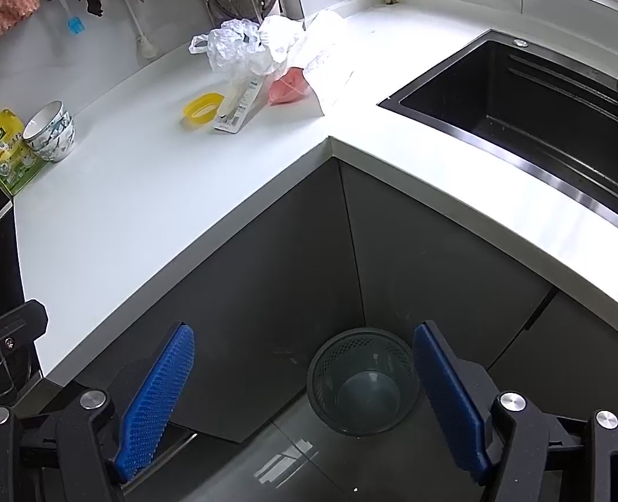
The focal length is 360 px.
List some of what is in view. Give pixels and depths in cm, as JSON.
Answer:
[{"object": "black sink", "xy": [592, 150], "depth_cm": 55.4}]

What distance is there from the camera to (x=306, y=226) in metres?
0.55

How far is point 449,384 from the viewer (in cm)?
8.5

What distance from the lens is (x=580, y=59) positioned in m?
0.50

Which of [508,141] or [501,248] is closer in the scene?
[501,248]

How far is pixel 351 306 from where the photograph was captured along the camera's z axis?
873 millimetres

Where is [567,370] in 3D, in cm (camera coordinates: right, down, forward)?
(37.8, 17.6, 39.9)

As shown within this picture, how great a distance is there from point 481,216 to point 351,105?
265 millimetres

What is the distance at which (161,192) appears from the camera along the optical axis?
1.534ft

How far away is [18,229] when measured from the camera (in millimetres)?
520

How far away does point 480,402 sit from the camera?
0.07 metres

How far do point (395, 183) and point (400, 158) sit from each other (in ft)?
0.11

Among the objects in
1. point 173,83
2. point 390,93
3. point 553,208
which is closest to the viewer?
point 553,208

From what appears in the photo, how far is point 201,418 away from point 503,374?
0.61 m

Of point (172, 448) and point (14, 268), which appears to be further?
point (172, 448)

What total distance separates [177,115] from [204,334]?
39.7 centimetres

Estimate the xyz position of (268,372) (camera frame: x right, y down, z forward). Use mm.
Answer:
(-89, 270, 759)

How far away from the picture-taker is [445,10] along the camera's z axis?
0.70 metres
